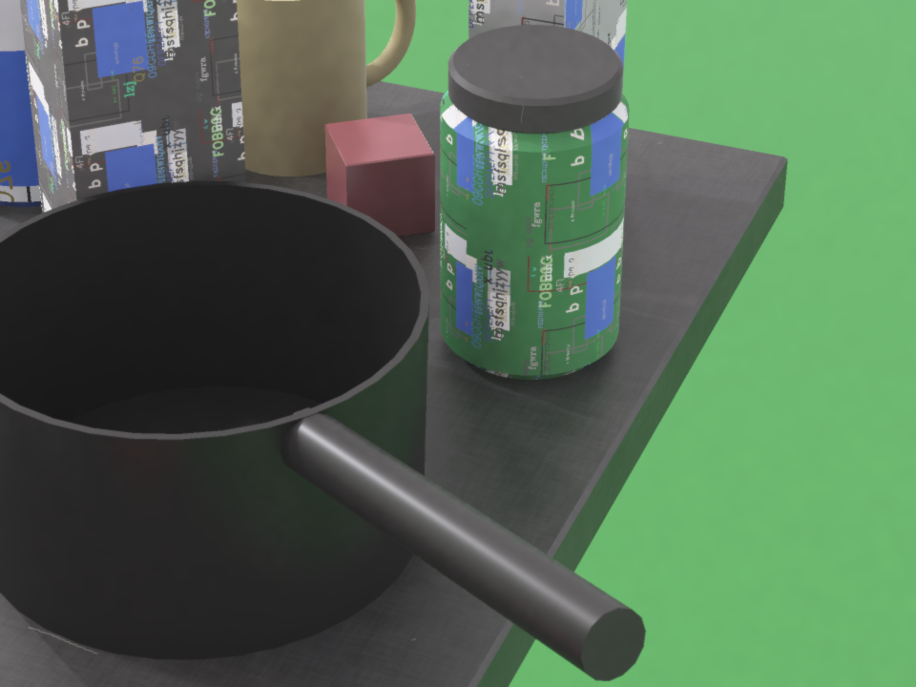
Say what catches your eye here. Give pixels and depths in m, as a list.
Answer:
- jar [532,200]: 0.911 m
- block [383,172]: 1.038 m

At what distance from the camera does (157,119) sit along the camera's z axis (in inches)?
35.20

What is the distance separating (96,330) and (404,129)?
0.659 ft

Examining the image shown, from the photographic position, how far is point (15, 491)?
802 mm

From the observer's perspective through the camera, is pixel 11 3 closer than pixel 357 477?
No

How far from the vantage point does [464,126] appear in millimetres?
912

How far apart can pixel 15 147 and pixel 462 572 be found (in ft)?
1.450

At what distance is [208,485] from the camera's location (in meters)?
0.777

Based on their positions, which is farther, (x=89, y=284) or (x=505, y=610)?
(x=89, y=284)

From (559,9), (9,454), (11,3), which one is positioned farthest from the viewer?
(11,3)

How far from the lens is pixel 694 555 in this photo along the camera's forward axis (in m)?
2.157

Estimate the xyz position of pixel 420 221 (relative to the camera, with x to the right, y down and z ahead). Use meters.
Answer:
(-0.017, -0.054, 1.057)

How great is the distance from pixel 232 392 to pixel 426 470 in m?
0.091

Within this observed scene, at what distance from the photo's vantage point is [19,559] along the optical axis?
0.822 metres

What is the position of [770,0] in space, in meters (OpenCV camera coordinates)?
(0.414, -0.454, 3.147)

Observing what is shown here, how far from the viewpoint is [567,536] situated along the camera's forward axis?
88.4 centimetres

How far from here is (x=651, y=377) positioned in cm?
96.6

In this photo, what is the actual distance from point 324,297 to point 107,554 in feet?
0.533
